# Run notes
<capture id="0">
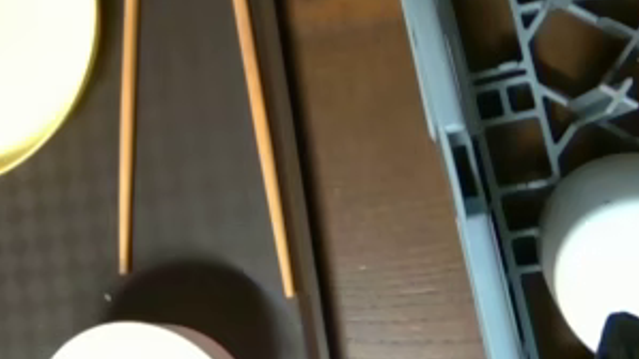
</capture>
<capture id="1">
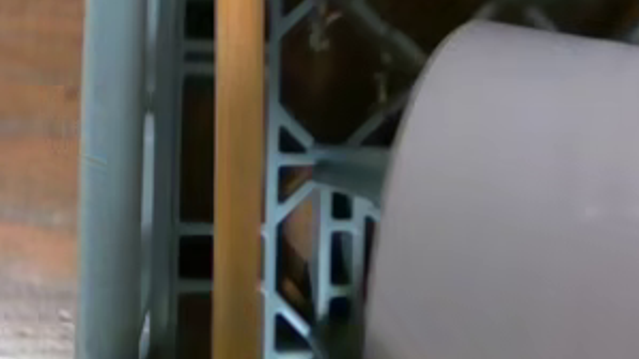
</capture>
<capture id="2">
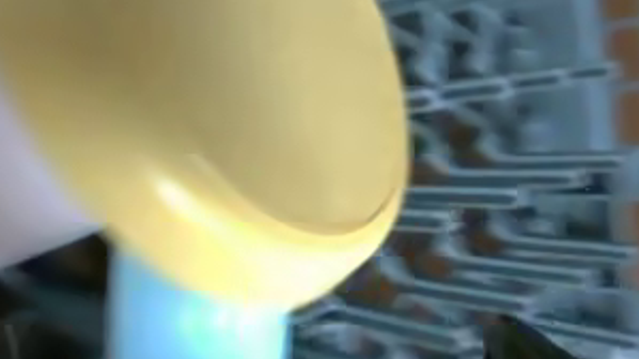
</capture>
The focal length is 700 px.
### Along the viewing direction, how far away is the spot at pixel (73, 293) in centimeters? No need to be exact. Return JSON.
{"estimate_cm": 28}

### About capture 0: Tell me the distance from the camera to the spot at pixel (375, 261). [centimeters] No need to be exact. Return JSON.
{"estimate_cm": 35}

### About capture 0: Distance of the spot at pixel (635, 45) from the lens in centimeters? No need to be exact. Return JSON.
{"estimate_cm": 31}

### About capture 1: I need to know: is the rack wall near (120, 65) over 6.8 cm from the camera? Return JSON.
{"estimate": true}

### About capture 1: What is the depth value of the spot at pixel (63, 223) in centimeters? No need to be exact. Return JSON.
{"estimate_cm": 20}

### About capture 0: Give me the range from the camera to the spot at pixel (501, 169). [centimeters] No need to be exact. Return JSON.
{"estimate_cm": 32}

